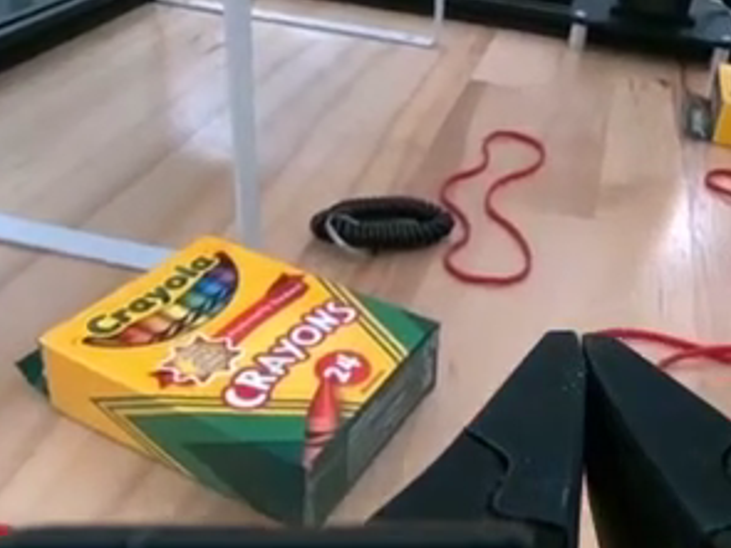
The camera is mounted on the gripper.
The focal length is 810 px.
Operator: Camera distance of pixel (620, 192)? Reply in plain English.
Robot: Measured from the camera, pixel (620, 192) is 39.3 cm away.
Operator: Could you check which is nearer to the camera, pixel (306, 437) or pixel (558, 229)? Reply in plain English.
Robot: Comparing pixel (306, 437) with pixel (558, 229), the nearer to the camera is pixel (306, 437).
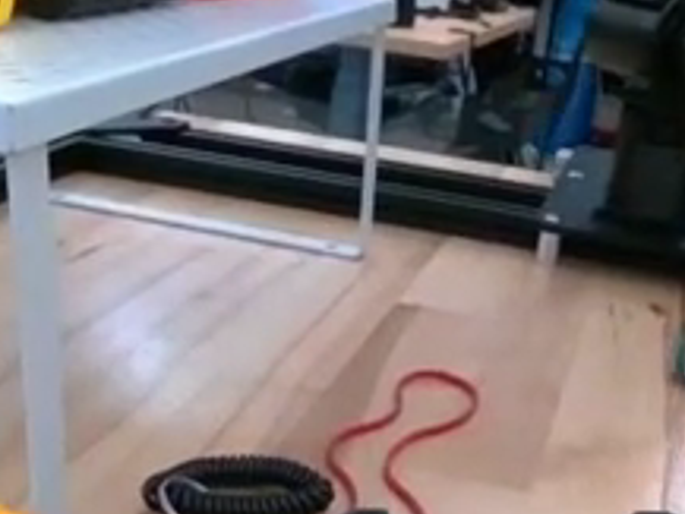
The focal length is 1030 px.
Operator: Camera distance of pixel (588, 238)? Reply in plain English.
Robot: Measured from the camera, pixel (588, 238) is 58.0 cm away.
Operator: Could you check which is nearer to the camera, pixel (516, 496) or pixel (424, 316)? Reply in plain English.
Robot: Comparing pixel (516, 496) with pixel (424, 316), the nearer to the camera is pixel (516, 496).
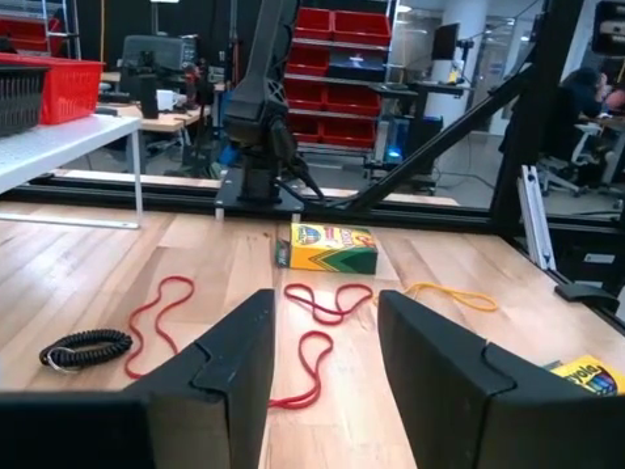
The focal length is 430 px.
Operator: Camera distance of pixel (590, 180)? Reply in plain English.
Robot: Measured from the camera, pixel (590, 180) is 390.1 cm away.
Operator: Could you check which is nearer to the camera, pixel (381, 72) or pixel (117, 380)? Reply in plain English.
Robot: Comparing pixel (381, 72) with pixel (117, 380), the nearer to the camera is pixel (117, 380).
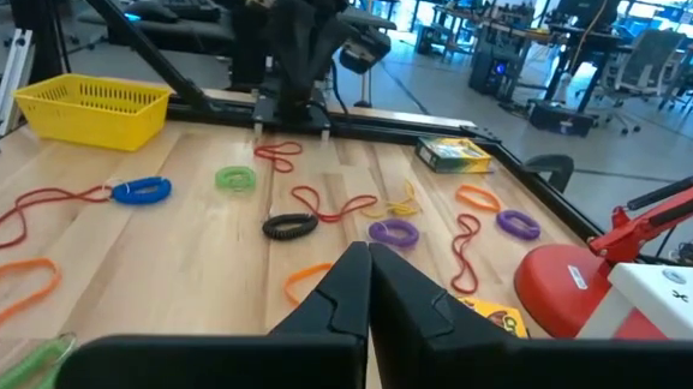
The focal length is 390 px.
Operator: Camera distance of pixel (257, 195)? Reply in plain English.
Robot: Measured from the camera, pixel (257, 195) is 45.3 cm away.
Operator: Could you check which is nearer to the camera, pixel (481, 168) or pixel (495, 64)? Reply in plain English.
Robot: Comparing pixel (481, 168) with pixel (495, 64), the nearer to the camera is pixel (481, 168).
